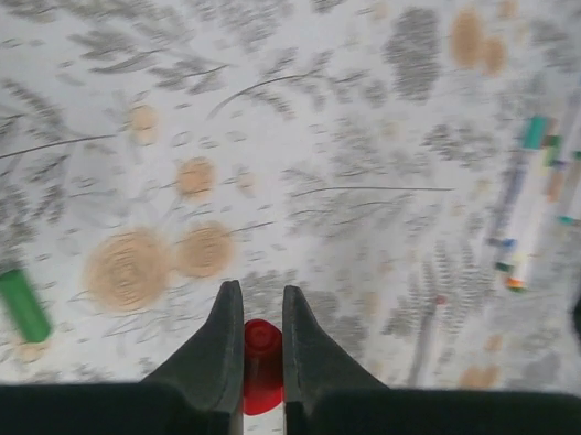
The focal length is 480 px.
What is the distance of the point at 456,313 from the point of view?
41.5 cm

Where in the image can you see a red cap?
(261,350)

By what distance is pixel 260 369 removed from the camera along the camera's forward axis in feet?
0.37

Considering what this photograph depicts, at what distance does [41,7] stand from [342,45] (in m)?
0.16

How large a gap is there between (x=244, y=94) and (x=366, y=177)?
0.11m

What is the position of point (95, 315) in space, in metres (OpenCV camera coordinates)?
(-0.090, 0.045, 0.213)

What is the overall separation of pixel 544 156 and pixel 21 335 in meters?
0.44

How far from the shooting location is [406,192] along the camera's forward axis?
0.34 m

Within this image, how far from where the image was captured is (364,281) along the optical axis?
328mm

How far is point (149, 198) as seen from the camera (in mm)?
220

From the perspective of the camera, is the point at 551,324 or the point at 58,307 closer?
the point at 58,307

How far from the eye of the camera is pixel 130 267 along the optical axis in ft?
0.72

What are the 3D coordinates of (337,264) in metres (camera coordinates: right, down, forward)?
(0.031, 0.031, 0.308)

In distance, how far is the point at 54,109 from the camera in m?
0.19

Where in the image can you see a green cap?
[21,304]

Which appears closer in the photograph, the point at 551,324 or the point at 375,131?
the point at 375,131

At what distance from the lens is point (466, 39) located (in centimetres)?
35.1

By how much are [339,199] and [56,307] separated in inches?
6.75

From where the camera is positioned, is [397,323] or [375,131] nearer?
[375,131]
